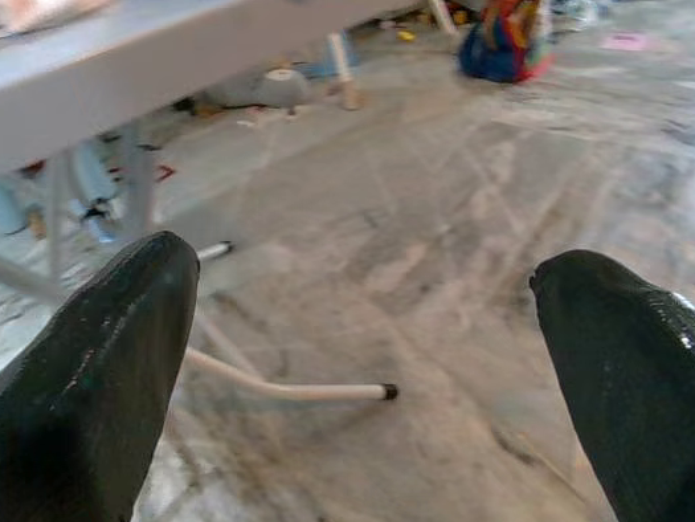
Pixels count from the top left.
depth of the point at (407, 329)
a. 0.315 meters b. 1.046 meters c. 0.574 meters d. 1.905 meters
b. 1.046 meters
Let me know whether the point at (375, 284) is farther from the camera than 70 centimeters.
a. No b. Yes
b. Yes
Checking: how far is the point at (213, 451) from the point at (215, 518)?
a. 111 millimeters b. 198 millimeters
a. 111 millimeters
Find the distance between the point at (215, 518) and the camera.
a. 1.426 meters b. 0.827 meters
b. 0.827 meters
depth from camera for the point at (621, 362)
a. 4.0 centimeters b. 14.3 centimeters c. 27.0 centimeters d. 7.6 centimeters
d. 7.6 centimeters
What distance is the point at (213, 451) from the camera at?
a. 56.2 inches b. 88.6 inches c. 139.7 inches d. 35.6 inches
d. 35.6 inches
